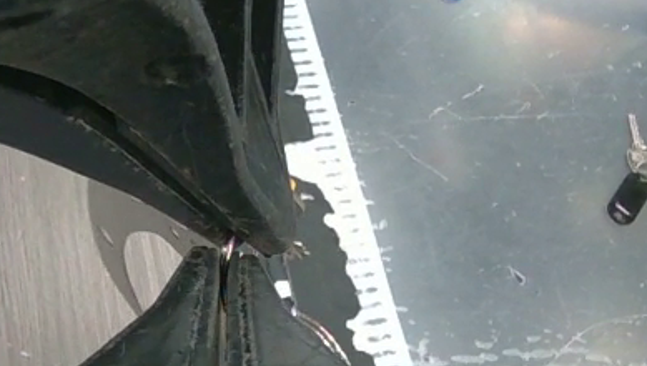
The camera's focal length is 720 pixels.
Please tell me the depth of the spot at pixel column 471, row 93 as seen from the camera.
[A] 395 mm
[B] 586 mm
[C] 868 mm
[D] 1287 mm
[B] 586 mm
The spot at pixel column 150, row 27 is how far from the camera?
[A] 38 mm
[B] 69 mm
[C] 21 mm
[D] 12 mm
[B] 69 mm
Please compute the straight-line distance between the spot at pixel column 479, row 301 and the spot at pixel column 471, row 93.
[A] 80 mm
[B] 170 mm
[B] 170 mm
